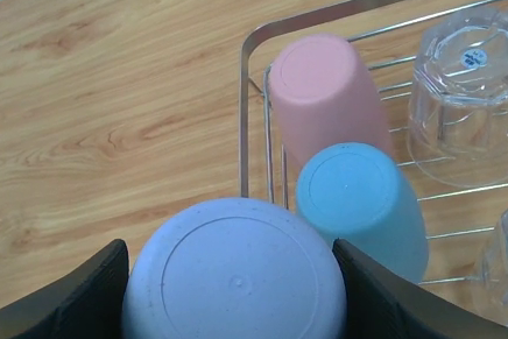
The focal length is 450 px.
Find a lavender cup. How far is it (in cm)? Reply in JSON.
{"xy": [234, 316], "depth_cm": 10.6}
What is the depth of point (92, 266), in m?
0.12
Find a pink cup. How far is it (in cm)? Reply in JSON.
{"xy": [322, 94], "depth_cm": 25.0}
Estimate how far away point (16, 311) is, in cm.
9.1
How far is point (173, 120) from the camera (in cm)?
46.4
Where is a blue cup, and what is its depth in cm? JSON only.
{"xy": [362, 200], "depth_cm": 21.8}
